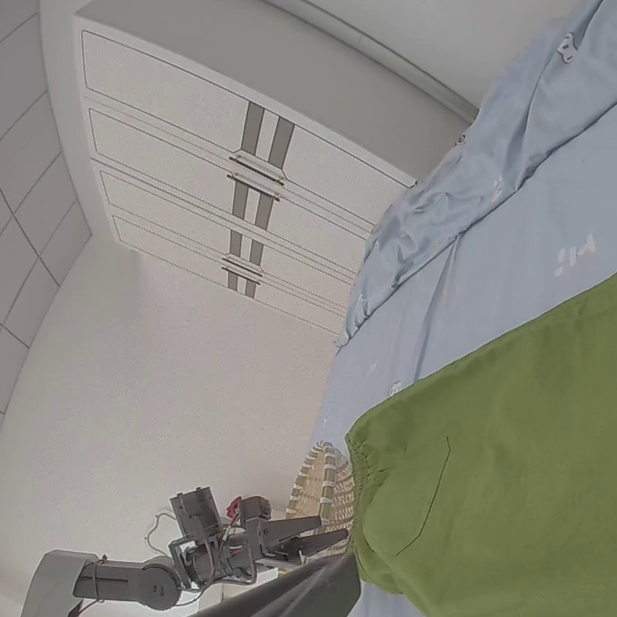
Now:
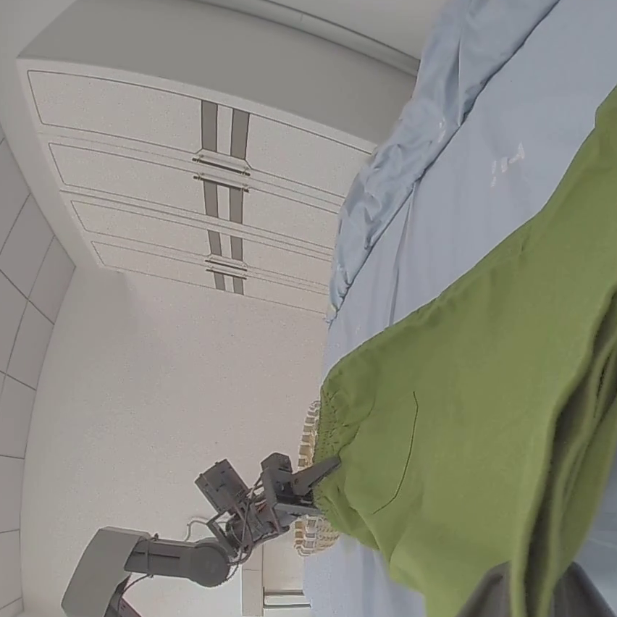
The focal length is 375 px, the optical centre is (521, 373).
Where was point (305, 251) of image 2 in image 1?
[324, 269]
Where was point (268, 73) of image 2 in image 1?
[320, 88]
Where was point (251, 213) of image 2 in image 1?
[278, 222]
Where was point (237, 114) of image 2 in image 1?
[282, 122]
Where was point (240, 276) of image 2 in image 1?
[254, 281]
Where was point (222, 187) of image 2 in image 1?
[253, 191]
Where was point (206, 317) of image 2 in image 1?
[213, 314]
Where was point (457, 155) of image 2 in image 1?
[511, 221]
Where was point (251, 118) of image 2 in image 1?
[295, 129]
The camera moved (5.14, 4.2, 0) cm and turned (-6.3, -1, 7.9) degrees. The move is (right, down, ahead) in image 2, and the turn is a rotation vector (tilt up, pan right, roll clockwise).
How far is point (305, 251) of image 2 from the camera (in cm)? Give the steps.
In image 1: (324, 269)
Lens distortion: too large to triangulate
Depth ≈ 168.6 cm
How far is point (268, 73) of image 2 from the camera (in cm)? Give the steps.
In image 1: (320, 88)
Lens distortion: too large to triangulate
Depth ≈ 91.8 cm
